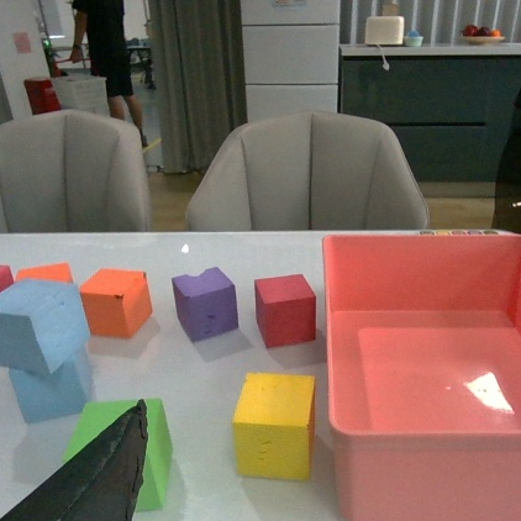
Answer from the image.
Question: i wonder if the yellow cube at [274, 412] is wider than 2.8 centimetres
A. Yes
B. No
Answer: A. Yes

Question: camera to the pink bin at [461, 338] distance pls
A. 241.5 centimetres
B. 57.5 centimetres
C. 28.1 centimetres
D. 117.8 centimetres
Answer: B. 57.5 centimetres

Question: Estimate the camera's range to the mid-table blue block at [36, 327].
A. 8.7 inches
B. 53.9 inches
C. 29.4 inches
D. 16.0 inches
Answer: D. 16.0 inches

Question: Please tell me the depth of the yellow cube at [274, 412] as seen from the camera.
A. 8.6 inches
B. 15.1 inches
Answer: B. 15.1 inches

